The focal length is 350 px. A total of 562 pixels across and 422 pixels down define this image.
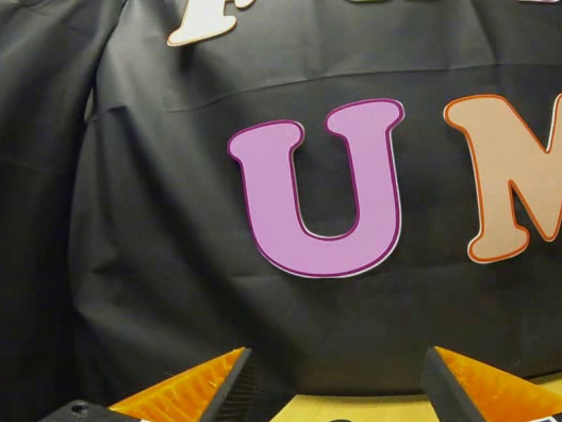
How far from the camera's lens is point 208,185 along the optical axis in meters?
0.66

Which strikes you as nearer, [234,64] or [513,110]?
[513,110]

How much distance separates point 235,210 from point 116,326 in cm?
45.4

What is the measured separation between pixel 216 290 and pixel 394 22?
689mm

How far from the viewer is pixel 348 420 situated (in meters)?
0.56

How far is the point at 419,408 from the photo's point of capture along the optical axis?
21.29 inches

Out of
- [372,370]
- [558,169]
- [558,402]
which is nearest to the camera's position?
[558,402]

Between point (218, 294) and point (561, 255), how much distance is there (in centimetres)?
64.7

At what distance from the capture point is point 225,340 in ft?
2.21

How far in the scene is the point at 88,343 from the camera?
0.72 m

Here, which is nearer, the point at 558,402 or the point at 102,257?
the point at 558,402

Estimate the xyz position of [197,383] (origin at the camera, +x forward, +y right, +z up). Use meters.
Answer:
(0.111, -0.034, -0.073)

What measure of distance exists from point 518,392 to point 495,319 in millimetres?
510

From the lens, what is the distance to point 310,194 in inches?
23.13

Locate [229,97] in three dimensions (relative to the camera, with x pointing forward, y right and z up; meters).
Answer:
(0.640, -0.109, 0.252)

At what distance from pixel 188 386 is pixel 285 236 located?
0.49 metres

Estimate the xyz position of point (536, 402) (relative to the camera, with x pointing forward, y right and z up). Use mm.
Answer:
(70, 78, -73)

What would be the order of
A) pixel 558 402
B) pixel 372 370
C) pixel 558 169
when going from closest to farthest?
1. pixel 558 402
2. pixel 558 169
3. pixel 372 370

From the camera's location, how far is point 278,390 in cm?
67.6

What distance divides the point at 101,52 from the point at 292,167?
2.253 ft

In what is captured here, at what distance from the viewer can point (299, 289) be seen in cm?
60.5

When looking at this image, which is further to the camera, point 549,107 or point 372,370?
point 372,370

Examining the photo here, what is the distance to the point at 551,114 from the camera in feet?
1.40
